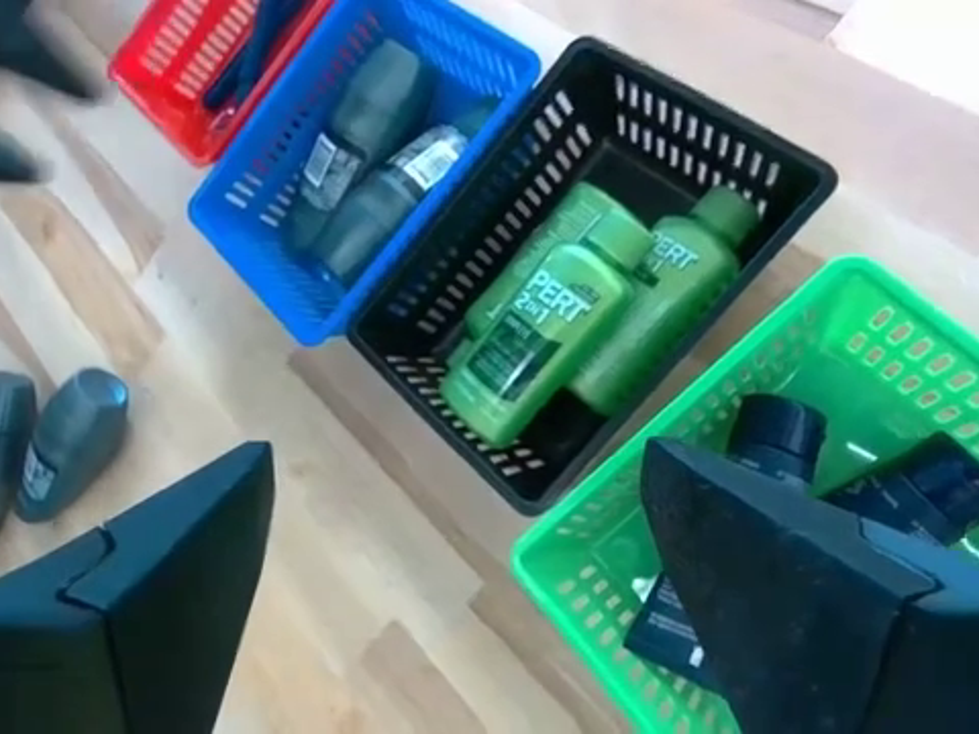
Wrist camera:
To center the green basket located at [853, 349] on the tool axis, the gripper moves 150 mm to the right and 22 mm down.
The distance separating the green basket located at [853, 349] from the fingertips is 199 mm.
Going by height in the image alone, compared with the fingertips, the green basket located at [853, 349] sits higher.
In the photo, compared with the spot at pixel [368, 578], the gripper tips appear higher.
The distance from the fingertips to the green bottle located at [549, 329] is 145 mm.
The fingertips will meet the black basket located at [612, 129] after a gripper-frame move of 78 mm to the right, 51 mm up and 212 mm forward.
